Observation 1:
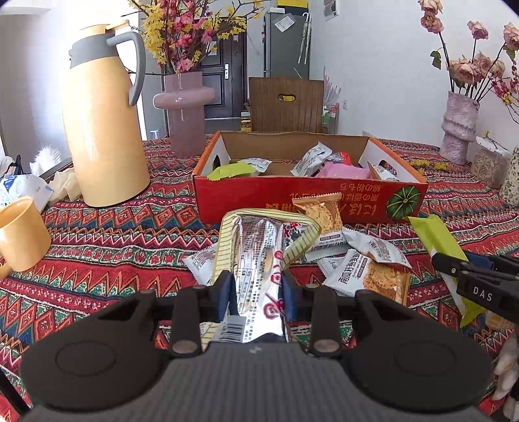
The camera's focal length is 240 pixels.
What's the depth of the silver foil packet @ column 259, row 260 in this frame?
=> Approx. 15.5 centimeters
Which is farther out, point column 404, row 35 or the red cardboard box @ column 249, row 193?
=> Point column 404, row 35
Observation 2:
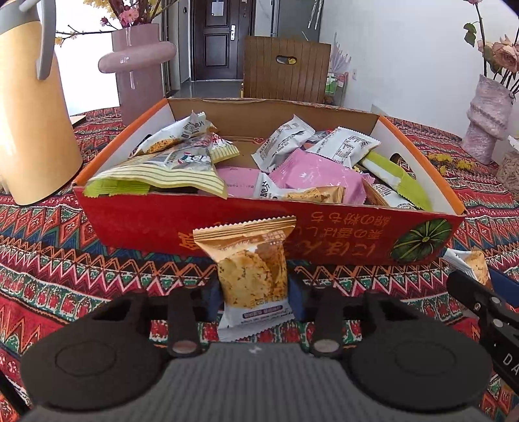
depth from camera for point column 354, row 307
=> Approx. 8.7 centimeters
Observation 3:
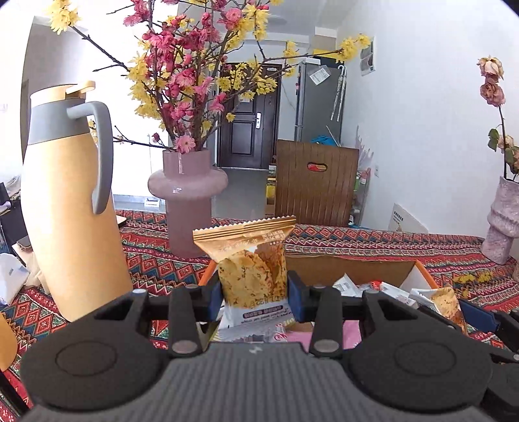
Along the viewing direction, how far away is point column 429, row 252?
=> Approx. 49.5 centimeters
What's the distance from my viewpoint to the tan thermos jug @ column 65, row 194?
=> Approx. 20.3 centimeters
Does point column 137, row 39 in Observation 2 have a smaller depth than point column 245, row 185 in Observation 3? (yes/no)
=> Yes
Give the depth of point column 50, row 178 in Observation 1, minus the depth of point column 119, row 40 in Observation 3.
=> -160.2 centimeters
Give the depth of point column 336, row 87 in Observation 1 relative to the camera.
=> Approx. 192.4 centimeters
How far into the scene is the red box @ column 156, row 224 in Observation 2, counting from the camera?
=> Approx. 16.3 centimeters
